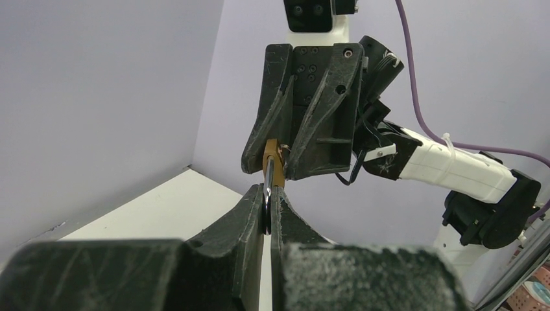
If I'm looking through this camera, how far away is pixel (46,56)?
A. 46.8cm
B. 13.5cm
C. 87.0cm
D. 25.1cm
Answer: A
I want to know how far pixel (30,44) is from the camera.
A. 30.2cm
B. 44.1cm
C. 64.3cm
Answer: B
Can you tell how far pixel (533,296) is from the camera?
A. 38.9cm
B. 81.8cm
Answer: B
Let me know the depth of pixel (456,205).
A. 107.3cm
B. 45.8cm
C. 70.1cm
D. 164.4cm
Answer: B
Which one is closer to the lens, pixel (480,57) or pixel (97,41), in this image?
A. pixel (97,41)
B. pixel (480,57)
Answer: A
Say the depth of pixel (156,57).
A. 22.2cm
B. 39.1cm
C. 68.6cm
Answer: C
